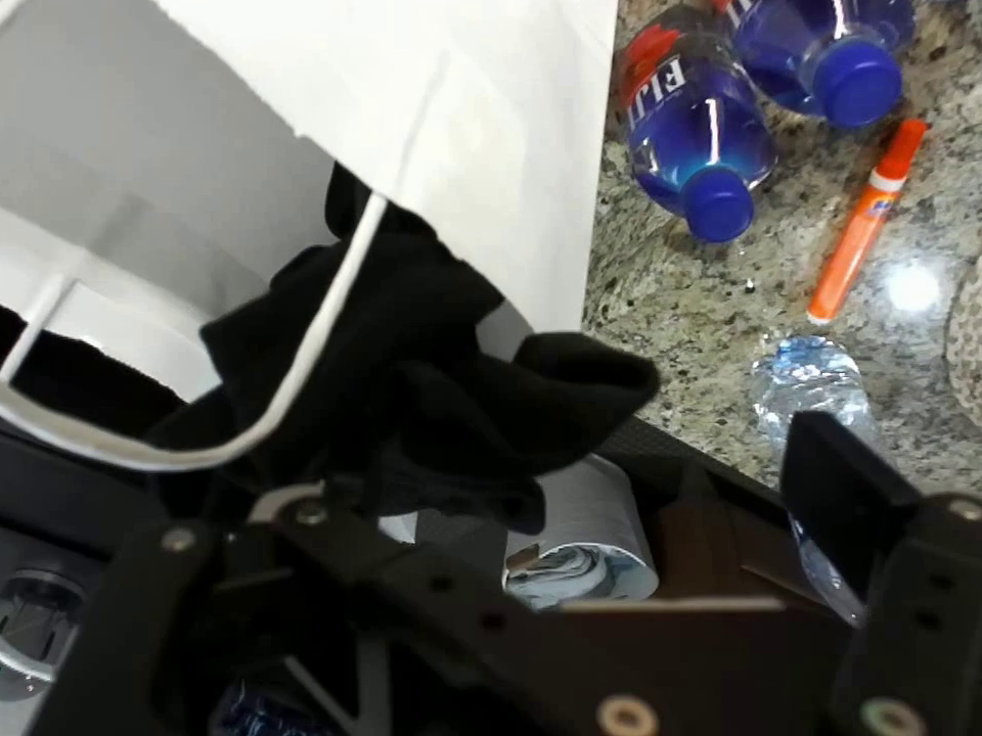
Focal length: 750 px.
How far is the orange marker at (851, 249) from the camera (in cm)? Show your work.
True size ≈ 12.7 cm
Opposite edges: (815, 323), (916, 120)
Size in the image = √((916 − 815)² + (323 − 120)²) = 227 px
Depth = focal length × true size / size in the image = 750 × 12.7 / 227 = 42.0 cm
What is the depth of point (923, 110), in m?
0.374
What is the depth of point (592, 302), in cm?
49.7
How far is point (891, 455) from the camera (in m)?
0.565
